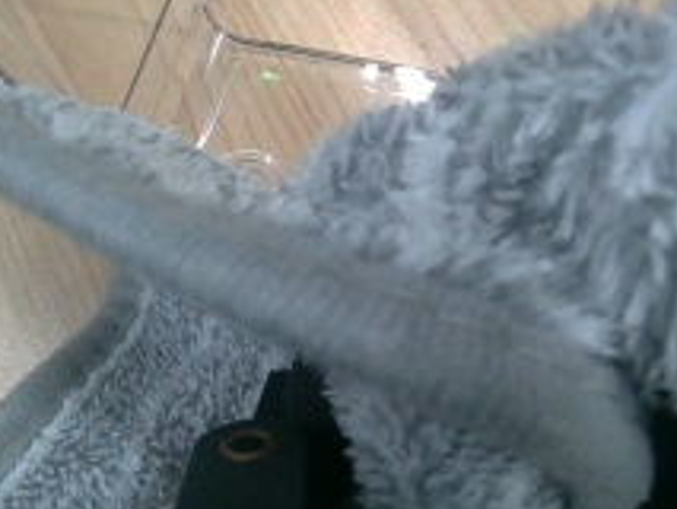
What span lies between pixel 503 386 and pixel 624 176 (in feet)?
0.08

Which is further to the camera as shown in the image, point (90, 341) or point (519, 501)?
point (90, 341)

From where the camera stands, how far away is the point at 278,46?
14.8 cm

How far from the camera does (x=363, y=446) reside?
0.07m

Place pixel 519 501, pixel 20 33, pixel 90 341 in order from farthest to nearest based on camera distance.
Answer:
pixel 20 33, pixel 90 341, pixel 519 501

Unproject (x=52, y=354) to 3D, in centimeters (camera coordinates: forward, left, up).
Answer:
(10.5, 4.2, -1.5)

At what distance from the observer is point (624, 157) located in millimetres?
66

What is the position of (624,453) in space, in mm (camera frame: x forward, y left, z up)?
(67, -29, -20)

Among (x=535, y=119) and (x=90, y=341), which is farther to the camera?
(x=90, y=341)

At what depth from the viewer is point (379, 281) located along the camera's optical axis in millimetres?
73

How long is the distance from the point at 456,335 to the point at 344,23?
98 mm

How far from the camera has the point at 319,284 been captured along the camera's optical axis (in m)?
0.07

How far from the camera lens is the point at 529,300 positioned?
0.07 metres

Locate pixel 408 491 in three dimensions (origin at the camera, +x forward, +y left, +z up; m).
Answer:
(0.071, -0.007, -0.025)

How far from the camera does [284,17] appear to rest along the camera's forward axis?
150mm

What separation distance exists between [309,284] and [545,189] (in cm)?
2.7

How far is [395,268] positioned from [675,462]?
0.04 metres

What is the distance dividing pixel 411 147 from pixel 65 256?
0.08m

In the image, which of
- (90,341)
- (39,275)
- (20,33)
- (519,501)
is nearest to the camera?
(519,501)

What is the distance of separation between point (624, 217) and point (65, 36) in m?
0.13

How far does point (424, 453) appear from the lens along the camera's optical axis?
71mm

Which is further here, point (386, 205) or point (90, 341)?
point (90, 341)

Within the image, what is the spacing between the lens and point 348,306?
0.07m
